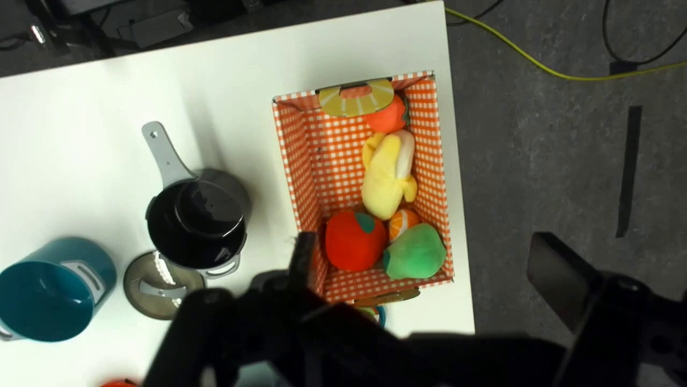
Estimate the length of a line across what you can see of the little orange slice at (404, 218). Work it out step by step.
True size: about 4.2 cm
Edges: (388, 229), (415, 212)
Size in the image = sqrt((415 - 388)^2 + (229 - 212)^2) = 32 px
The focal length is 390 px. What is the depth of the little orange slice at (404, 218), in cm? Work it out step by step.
Distance = focal length * true size / size in the image = 390 * 4.2 / 32 = 51.2 cm
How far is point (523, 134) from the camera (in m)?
1.365
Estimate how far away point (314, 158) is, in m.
0.531
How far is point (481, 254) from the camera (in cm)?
149.4
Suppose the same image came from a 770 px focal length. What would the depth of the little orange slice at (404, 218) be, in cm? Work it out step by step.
Distance = focal length * true size / size in the image = 770 * 4.2 / 32 = 101.1 cm
